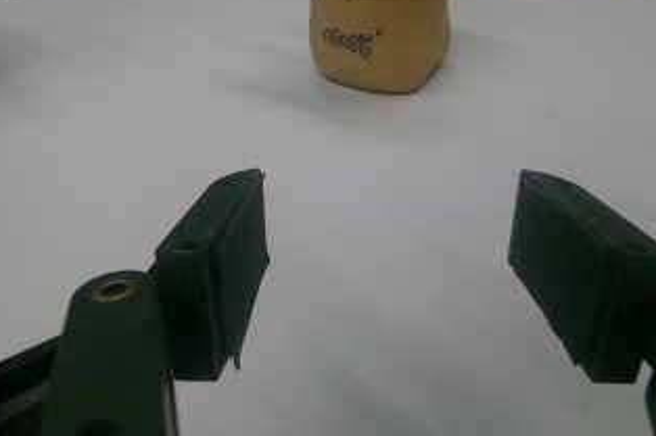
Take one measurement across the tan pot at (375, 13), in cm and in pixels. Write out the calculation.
Actual size ≈ 7.5 cm
Edge pixels: (312, 13), (448, 13)
Size in the image = 448 - 312 = 136 px
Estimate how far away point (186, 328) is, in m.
0.071
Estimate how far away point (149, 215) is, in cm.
21.4
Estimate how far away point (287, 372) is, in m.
0.153
